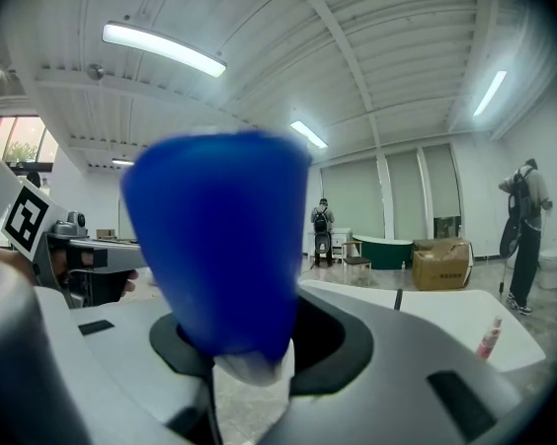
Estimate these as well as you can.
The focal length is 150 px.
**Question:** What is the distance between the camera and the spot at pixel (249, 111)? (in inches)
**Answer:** About 80.0 in.

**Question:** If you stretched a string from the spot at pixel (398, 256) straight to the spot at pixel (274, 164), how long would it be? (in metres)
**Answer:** It comes to 3.516 m.

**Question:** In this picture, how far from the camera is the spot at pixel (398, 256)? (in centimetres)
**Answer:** Its depth is about 254.5 cm.

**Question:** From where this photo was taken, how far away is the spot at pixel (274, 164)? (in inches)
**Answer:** Around 2.9 in.

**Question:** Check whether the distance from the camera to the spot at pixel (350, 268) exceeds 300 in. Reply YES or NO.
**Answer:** NO

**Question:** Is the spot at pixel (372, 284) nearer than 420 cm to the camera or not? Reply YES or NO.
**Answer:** YES

